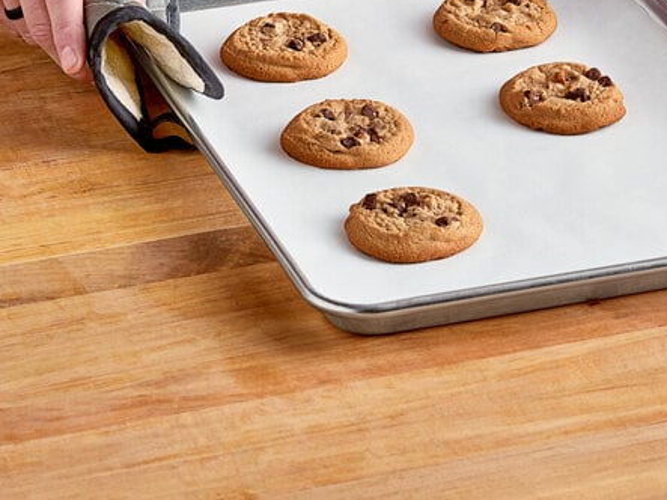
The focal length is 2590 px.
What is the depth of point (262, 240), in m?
1.515
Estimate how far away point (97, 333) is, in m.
1.453
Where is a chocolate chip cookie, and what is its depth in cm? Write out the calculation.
Location: (413, 225)
Endpoints: (345, 225), (482, 223)
Size in pixels = √((482 - 345)² + (225 - 223)²) = 137 px
Physical size ≈ 8.0 cm
Depth = focal length · physical size / size in pixels = 2590 · 8.0 / 137 = 151.2 cm
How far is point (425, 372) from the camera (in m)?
1.418
